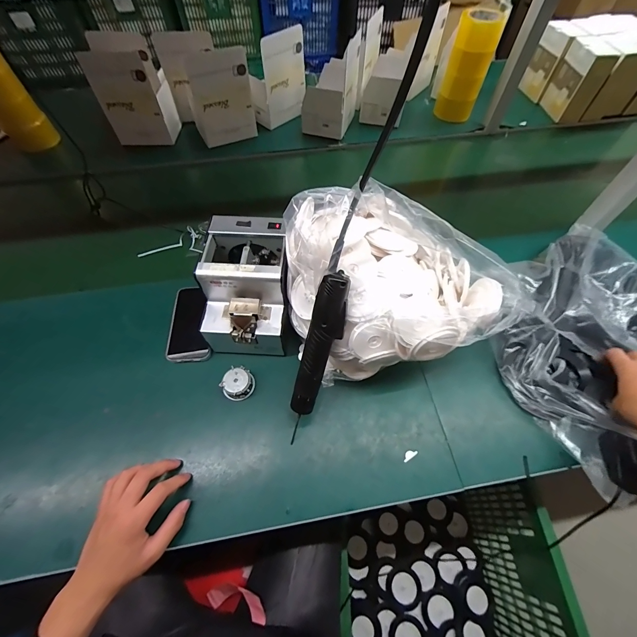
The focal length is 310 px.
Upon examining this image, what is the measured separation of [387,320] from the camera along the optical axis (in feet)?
1.268

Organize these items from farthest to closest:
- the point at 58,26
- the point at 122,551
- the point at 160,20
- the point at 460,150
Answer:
the point at 160,20 → the point at 58,26 → the point at 460,150 → the point at 122,551

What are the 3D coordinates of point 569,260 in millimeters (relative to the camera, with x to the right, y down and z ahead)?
(459, -105, 568)

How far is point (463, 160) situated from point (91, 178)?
1.021 metres

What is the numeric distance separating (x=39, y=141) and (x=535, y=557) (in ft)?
5.379

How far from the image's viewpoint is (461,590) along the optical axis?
87.9 centimetres

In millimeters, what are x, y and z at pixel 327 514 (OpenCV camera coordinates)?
(12, 267, 423)

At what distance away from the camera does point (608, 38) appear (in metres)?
0.825

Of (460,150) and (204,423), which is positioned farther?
(460,150)

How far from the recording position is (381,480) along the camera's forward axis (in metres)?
0.443

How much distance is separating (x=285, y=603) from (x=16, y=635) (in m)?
0.357

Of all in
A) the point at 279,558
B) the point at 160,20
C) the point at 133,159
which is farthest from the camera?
the point at 160,20

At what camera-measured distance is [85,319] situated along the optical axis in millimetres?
663

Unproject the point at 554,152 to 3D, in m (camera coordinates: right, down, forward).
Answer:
(0.735, -0.517, 0.969)

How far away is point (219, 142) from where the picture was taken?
0.839 meters

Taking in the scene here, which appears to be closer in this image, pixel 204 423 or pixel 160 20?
pixel 204 423

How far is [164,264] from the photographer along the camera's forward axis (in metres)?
0.690

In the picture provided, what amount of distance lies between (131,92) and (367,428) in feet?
3.110

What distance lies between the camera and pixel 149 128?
2.605 feet

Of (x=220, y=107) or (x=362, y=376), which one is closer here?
(x=362, y=376)

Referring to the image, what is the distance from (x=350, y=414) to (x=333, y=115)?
76.7cm

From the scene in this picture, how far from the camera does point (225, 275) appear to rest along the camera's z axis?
447 millimetres

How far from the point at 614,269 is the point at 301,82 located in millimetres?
864
